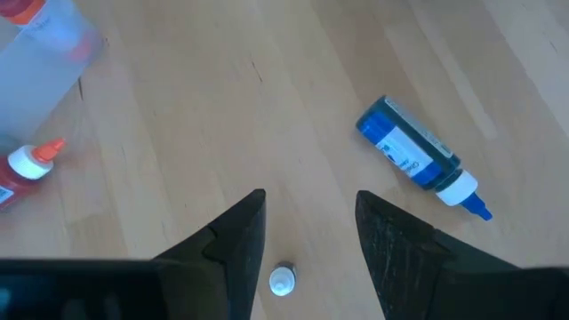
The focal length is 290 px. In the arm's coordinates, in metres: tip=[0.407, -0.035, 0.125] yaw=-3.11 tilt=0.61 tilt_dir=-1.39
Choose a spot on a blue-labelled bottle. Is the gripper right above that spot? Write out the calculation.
Blue-labelled bottle: at (407, 143)
Going straight down, the gripper lands at: (312, 221)
Gap right in the image ≈ 0.071 m
Gap up in the image ≈ 0.055 m
Image right, in the arm's axes = (cos(yaw), sin(yaw)) = (cos(-3.11), sin(-3.11)) = (-1.000, -0.032)
Image up, in the arm's axes = (-sin(yaw), cos(yaw)) = (0.032, -1.000)
Move = gap right × image right + gap up × image up = 0.071 × (-1.000, -0.032) + 0.055 × (0.032, -1.000) = (-0.069, -0.057) m
New position = tip + move = (0.407, -0.035) + (-0.069, -0.057) = (0.338, -0.092) m
Length of the move = √((-0.069)² + (-0.057)²) = 0.089 m
Lined up (within 0.02 m)? 0.089 ≥ 0.02, so no
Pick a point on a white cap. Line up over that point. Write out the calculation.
White cap: at (283, 279)
Going straight down, the gripper lands at: (312, 221)
Gap right in the image ≈ -0.020 m
Gap up in the image ≈ -0.040 m
Image right, in the arm's axes = (cos(yaw), sin(yaw)) = (cos(-3.11), sin(-3.11)) = (-1.000, -0.032)
Image up, in the arm's axes = (-sin(yaw), cos(yaw)) = (0.032, -1.000)
Move = gap right × image right + gap up × image up = -0.020 × (-1.000, -0.032) + (-0.040) × (0.032, -1.000) = (0.019, 0.041) m
New position = tip + move = (0.407, -0.035) + (0.019, 0.041) = (0.426, 0.006) m
Length of the move = √(0.019² + 0.041²) = 0.045 m
Lined up to begin with (within 0.02 m)? 0.045 ≥ 0.02, so no
